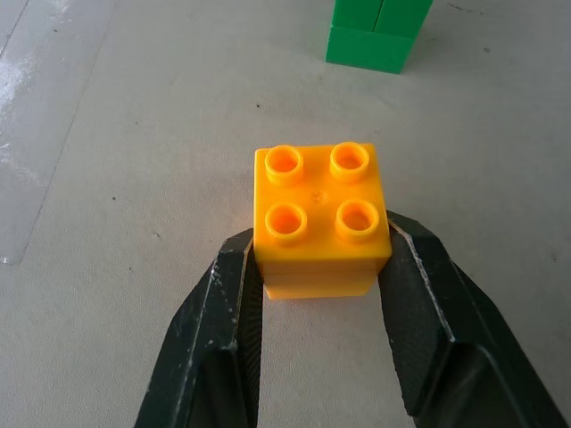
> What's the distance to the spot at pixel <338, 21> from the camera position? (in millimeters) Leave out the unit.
129
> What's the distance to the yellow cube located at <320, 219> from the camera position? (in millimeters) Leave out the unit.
87
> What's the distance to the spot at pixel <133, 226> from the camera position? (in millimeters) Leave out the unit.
119
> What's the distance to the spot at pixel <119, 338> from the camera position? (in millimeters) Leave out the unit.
108
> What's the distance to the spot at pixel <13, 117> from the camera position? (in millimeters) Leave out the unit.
133
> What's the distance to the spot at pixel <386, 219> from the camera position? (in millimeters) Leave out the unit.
86
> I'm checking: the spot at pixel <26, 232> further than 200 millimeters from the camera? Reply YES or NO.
NO
